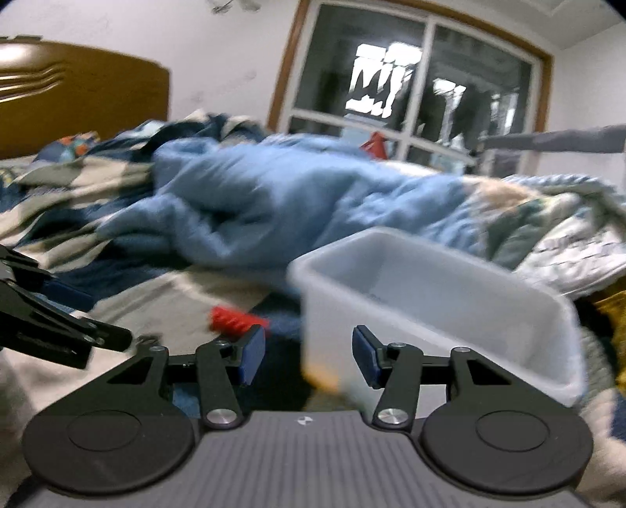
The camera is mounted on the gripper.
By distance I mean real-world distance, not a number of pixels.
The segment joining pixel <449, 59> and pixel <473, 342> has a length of 2.56 meters.
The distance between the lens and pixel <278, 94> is 2.10 meters.
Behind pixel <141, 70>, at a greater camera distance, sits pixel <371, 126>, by 1.00 meters.
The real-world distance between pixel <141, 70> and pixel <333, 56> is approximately 1.56 meters.
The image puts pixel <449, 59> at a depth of 1.83 meters.
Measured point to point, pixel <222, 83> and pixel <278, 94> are 0.48 meters apart.
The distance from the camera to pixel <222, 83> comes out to 2.00 meters.
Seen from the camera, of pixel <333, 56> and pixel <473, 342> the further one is pixel <333, 56>.
